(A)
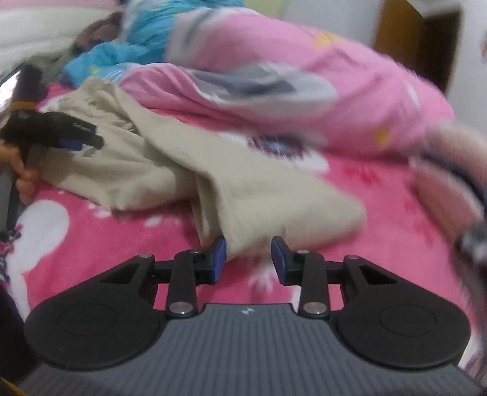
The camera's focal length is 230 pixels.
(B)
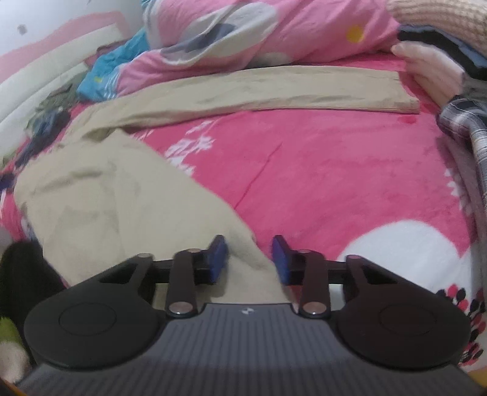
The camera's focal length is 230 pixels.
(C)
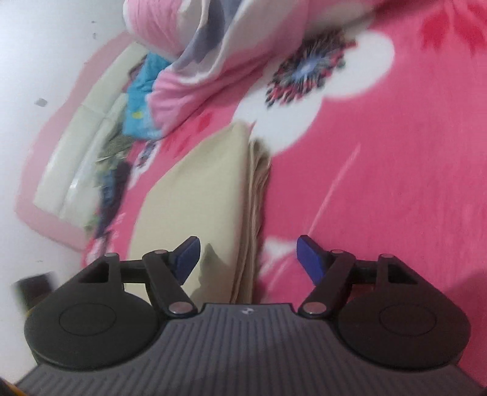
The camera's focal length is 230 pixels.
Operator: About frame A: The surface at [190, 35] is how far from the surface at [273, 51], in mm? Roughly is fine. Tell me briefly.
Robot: ~207 millimetres
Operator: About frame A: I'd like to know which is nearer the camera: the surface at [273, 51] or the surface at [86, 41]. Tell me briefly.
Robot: The surface at [273, 51] is nearer.
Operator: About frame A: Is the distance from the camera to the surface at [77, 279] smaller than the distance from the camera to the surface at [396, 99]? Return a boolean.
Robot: true
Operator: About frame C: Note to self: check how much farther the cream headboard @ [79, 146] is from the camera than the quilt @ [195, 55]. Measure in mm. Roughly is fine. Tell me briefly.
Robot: Around 740 millimetres deeper.
